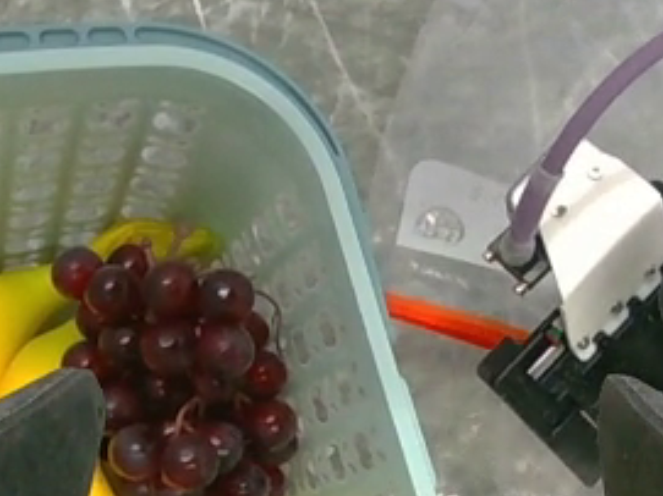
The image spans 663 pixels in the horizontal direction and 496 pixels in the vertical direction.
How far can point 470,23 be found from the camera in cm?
60.6

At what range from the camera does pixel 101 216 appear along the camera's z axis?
396 mm

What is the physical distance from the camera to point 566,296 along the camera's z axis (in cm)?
35.1

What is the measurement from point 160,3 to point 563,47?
26.7cm

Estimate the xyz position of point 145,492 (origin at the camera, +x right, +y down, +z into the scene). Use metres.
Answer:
(-0.061, 0.081, 0.319)

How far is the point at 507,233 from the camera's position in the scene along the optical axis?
0.36 meters

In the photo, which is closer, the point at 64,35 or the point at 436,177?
the point at 64,35

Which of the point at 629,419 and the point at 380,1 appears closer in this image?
the point at 629,419

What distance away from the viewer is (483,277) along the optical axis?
0.53m

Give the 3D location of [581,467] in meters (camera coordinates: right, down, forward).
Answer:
(0.116, 0.102, 0.437)

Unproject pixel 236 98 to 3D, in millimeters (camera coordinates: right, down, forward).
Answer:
(-32, -50, 326)

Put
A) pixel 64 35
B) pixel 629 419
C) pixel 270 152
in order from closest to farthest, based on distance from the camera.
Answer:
pixel 629 419 < pixel 64 35 < pixel 270 152

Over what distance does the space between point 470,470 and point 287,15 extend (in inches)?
10.79

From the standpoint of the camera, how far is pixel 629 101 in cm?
63.7

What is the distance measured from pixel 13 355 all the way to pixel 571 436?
23.5cm

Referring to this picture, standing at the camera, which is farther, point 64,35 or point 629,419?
point 64,35

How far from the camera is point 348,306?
321 millimetres

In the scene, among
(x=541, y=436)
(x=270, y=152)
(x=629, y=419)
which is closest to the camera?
(x=629, y=419)

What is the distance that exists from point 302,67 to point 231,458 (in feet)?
0.93

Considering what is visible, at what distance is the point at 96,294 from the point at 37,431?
0.615ft

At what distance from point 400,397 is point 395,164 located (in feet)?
0.84

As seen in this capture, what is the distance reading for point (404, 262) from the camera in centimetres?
52.3

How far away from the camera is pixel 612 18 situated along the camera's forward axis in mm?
658
